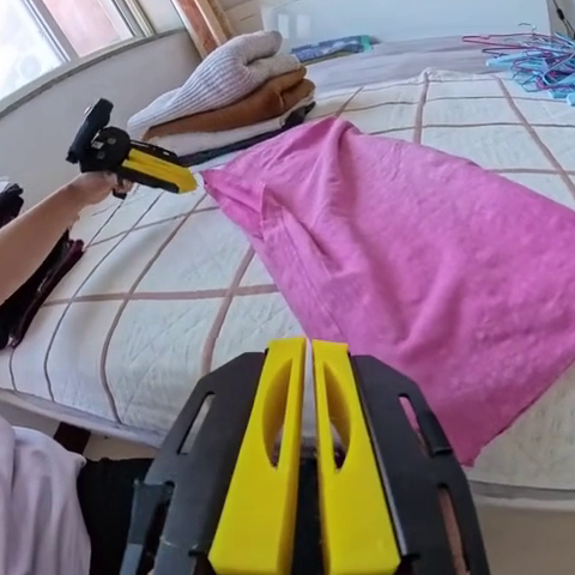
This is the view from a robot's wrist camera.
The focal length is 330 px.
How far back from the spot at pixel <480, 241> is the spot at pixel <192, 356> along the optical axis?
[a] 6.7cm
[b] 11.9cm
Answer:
[a]
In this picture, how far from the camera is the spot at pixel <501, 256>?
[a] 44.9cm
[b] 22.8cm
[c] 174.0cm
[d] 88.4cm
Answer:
[b]
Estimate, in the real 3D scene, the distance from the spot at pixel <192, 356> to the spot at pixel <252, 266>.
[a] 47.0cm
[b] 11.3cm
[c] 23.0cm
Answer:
[b]
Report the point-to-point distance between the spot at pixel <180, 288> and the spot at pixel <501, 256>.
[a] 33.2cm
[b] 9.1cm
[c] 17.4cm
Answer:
[a]
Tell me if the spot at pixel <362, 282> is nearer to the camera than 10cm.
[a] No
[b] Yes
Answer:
[a]
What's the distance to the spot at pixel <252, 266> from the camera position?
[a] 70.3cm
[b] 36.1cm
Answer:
[b]
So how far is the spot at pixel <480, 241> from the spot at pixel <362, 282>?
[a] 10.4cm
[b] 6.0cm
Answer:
[a]
